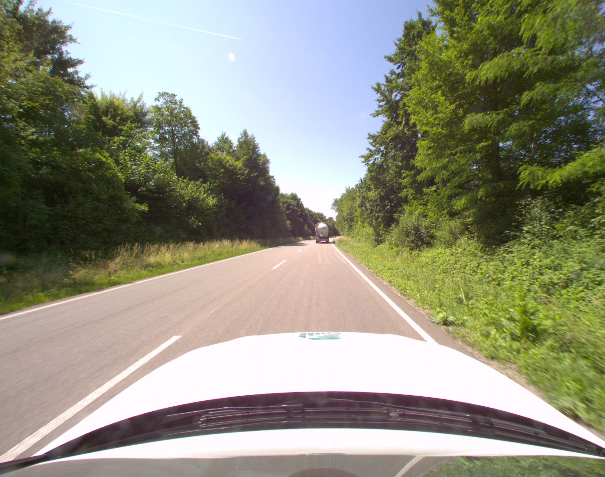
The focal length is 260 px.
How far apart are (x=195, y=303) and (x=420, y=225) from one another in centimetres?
1440

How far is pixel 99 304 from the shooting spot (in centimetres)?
614

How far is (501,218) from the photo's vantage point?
9.24 metres

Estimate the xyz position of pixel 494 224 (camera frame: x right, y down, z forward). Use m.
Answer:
(7.16, -0.53, 9.25)

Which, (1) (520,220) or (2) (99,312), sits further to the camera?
(1) (520,220)

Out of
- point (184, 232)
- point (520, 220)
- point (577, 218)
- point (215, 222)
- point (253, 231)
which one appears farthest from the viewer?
point (253, 231)

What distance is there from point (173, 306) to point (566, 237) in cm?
1020

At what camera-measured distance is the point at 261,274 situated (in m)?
10.5

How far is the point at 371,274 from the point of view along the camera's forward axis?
31.8 feet

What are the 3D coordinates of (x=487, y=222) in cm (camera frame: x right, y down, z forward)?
(734, -62, 987)

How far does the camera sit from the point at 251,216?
42932 mm

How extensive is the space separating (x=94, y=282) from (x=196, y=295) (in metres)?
4.38

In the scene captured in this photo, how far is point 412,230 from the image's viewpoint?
642 inches

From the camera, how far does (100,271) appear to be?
9.94 m

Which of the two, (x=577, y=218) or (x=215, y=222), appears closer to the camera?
(x=577, y=218)

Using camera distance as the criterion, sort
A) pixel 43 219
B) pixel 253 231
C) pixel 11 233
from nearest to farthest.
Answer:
pixel 11 233, pixel 43 219, pixel 253 231

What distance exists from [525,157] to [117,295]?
49.0 ft

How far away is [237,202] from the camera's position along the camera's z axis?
39288 millimetres

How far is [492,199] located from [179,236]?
21.2 metres

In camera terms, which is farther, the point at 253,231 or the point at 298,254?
the point at 253,231

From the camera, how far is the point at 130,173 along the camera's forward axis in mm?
19260

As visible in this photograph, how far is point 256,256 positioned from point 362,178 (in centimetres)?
2020

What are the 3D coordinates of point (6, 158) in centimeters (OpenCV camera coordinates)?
(-1007, -271, 944)
